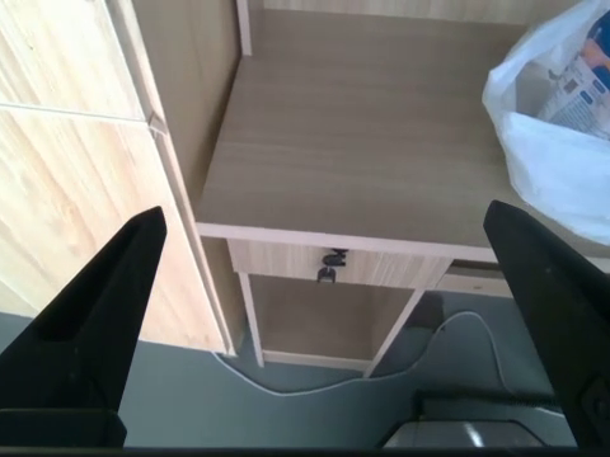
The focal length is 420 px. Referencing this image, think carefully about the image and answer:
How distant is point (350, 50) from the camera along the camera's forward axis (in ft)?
2.299

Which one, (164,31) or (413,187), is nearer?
(164,31)

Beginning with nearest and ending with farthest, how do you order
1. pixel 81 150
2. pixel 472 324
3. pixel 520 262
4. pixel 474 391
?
1. pixel 520 262
2. pixel 81 150
3. pixel 474 391
4. pixel 472 324

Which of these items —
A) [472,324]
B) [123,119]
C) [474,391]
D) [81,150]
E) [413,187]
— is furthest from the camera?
[472,324]

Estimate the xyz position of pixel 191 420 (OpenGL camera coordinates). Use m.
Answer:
(-0.288, -0.488, -1.033)

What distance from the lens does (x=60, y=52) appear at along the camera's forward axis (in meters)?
0.361

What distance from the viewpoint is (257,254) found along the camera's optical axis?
0.560m

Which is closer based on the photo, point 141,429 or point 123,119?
point 123,119

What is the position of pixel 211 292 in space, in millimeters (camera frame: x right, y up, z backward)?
(-173, -120, -765)

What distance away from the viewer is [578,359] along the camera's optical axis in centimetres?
9.0

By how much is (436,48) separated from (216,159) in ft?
1.420

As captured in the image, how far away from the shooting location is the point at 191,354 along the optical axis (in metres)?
1.119

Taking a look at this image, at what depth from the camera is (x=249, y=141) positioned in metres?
0.565

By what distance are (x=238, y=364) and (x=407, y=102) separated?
0.804 meters

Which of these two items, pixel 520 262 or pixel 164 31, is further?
pixel 164 31

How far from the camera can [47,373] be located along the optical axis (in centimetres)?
7.4

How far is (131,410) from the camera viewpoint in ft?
3.416

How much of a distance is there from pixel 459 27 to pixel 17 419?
0.857 m

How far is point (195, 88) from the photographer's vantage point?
0.513 m

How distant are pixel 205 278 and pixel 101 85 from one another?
1.299 feet

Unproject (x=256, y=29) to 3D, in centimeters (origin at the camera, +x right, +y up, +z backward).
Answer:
(-8.1, 32.8, -69.0)

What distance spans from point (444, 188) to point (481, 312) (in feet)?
2.676

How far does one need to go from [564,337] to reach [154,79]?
40.4 centimetres
